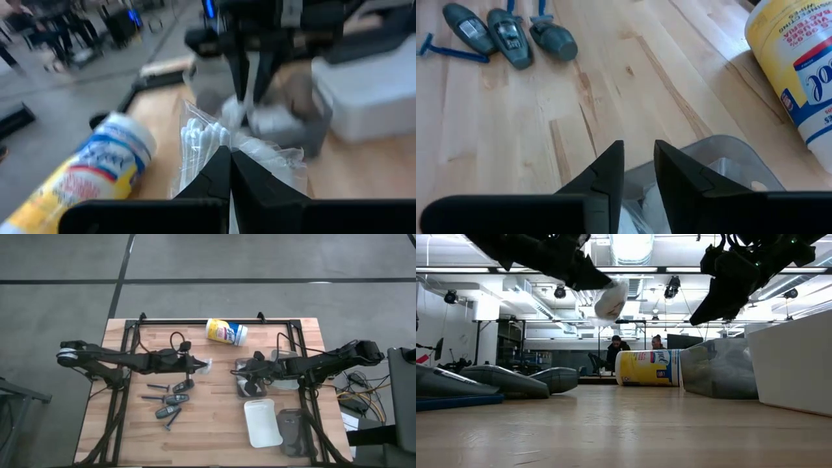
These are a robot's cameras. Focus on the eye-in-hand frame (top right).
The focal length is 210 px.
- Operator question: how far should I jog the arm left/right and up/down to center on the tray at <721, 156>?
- Shift it 2.7 inches right and 1.4 inches down.
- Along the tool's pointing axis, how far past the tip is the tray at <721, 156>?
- It's 2.1 inches.
